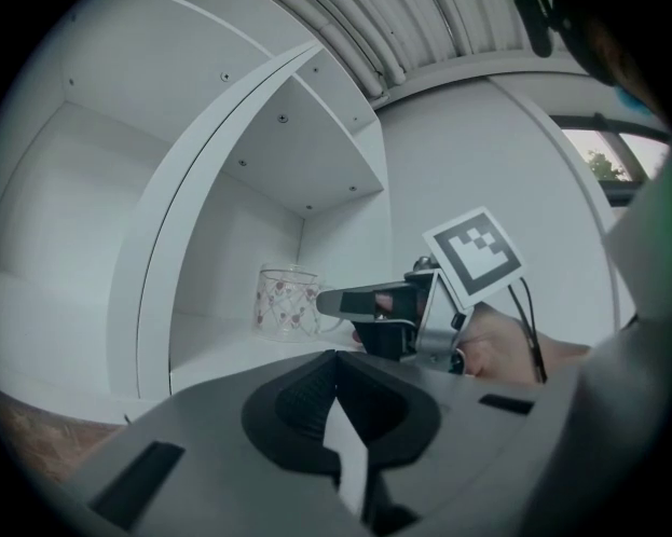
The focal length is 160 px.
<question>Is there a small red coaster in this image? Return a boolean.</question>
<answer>False</answer>
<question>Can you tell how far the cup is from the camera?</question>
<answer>17.3 cm.</answer>
